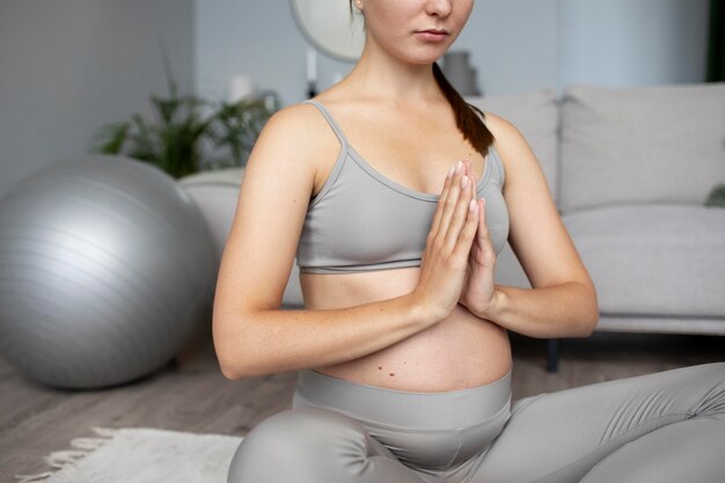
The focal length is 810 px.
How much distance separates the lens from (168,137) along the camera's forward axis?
3.78 meters

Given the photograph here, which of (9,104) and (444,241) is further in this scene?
(9,104)

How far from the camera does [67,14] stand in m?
3.81

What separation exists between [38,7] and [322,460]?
329 cm

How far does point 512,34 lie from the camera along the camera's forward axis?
498 cm

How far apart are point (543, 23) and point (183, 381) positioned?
347 centimetres

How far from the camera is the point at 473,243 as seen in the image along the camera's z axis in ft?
3.31

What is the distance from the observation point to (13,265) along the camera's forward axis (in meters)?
2.11

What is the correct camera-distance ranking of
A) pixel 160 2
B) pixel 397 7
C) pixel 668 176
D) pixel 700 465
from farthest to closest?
pixel 160 2, pixel 668 176, pixel 397 7, pixel 700 465

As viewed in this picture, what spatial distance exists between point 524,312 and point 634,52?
13.7 feet

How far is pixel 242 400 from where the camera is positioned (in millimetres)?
2242

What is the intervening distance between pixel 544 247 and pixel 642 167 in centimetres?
190

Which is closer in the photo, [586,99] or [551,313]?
[551,313]

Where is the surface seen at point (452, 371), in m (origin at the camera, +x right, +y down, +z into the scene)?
(0.12, 0.17, 1.05)

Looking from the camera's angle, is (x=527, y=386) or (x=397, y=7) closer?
(x=397, y=7)

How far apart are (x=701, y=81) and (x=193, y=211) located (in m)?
3.57

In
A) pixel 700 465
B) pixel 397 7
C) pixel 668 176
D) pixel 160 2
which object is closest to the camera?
pixel 700 465

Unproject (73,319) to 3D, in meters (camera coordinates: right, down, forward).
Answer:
(-0.75, 0.20, 2.10)

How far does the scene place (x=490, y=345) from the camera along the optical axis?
1.10 metres

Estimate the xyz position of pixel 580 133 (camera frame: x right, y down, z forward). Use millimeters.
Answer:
(825, -407, 3049)

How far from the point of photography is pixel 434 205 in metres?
1.09

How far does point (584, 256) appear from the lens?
2420 millimetres

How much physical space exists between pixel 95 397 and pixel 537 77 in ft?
11.8
